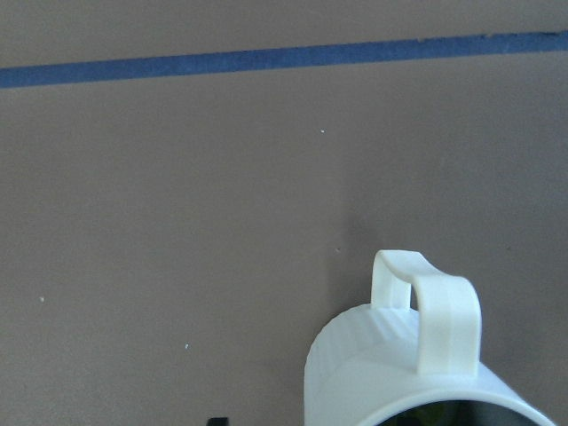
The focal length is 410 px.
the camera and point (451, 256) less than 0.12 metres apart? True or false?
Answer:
false
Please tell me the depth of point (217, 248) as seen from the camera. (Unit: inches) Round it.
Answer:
It's roughly 8 inches from the lens.
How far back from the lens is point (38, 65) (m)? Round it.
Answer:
It's about 0.20 metres away.
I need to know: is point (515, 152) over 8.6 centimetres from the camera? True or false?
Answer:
true
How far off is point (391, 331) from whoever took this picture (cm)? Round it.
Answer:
The camera is 17 centimetres from point (391, 331).
